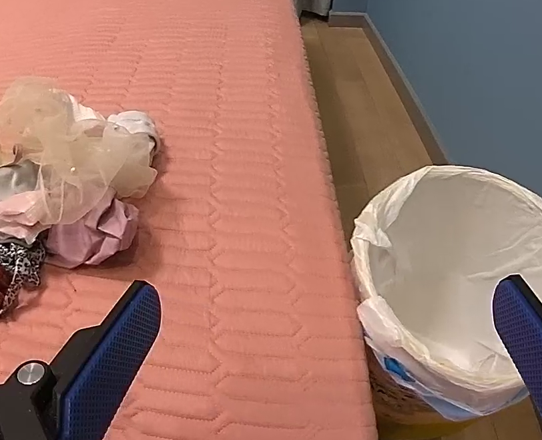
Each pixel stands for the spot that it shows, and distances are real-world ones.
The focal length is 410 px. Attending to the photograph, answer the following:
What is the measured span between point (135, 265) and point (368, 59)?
4.861ft

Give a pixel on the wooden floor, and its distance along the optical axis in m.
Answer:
(365,83), 1.444 m

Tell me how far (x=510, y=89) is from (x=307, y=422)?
81.6cm

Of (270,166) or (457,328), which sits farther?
(457,328)

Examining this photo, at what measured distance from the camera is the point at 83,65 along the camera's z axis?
1.873ft

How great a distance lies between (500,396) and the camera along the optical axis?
0.270 meters

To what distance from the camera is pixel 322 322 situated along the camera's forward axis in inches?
13.01

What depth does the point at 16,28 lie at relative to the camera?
0.684m

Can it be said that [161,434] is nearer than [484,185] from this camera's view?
Yes

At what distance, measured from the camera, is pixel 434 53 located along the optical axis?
1110 millimetres

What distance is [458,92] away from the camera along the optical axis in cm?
99.4

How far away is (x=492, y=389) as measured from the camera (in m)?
0.260

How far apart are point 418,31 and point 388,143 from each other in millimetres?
395

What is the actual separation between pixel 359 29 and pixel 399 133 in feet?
2.483

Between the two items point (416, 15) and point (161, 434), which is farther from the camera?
point (416, 15)

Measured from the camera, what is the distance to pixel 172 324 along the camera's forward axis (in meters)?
0.320

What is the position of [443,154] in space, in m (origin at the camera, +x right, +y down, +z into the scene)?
(0.497, -0.184, 1.113)

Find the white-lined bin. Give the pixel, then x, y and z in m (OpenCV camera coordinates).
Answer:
(472, 277), at (0.261, 0.082, 0.497)

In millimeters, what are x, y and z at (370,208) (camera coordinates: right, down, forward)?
(91, -10, 375)
